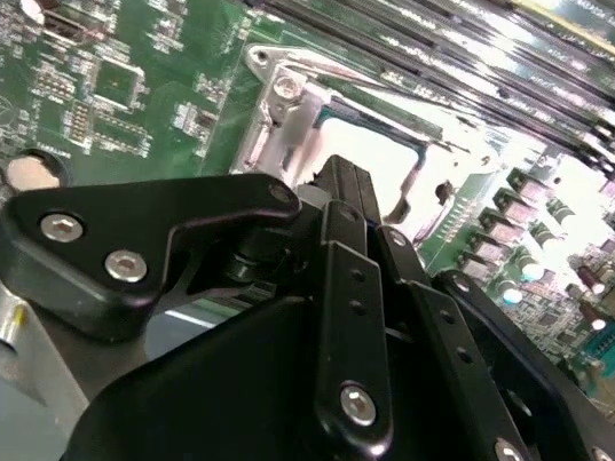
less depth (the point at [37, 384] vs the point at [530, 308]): the point at [37, 384]
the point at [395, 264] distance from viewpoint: 0.112 m
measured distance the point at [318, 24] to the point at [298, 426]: 0.129 m
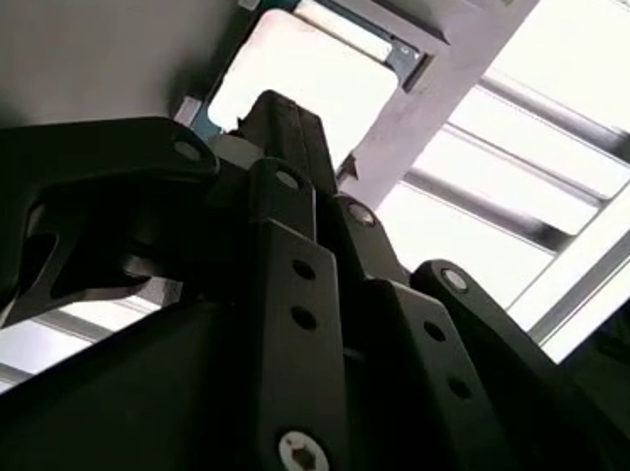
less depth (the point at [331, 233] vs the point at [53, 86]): the point at [331, 233]
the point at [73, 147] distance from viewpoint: 0.097 m
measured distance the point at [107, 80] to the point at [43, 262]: 0.112 m
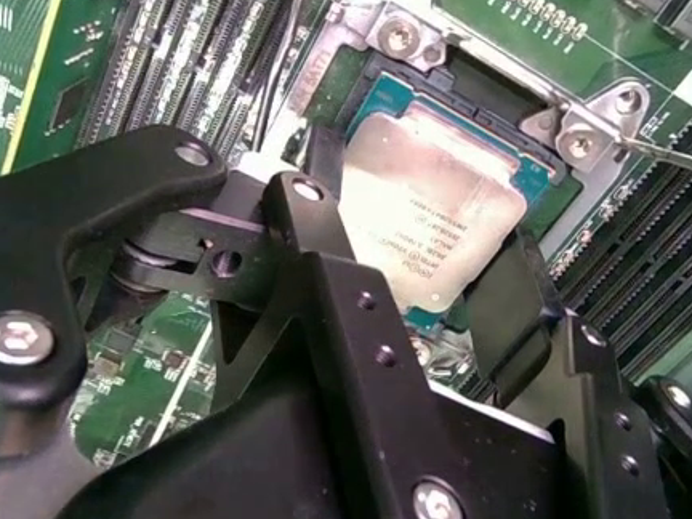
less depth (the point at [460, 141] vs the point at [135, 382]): the point at [460, 141]
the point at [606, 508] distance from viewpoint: 0.075 m
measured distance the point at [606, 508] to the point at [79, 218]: 0.074 m
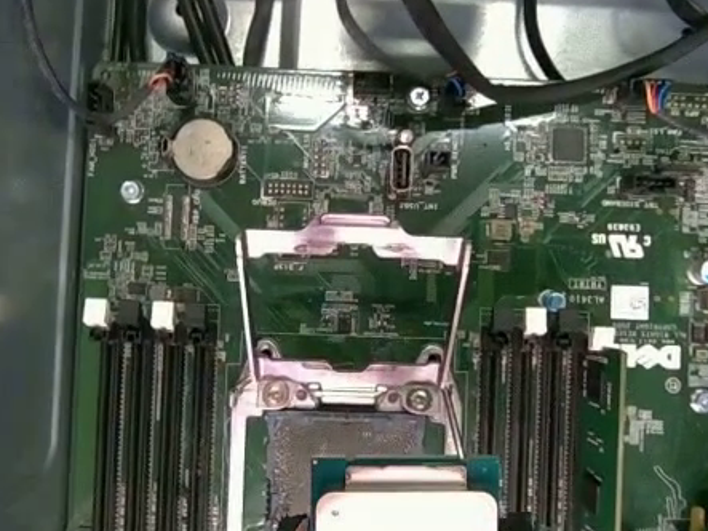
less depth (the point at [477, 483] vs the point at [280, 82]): the point at [477, 483]
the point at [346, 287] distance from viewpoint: 0.212 m
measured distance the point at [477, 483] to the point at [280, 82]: 0.143 m
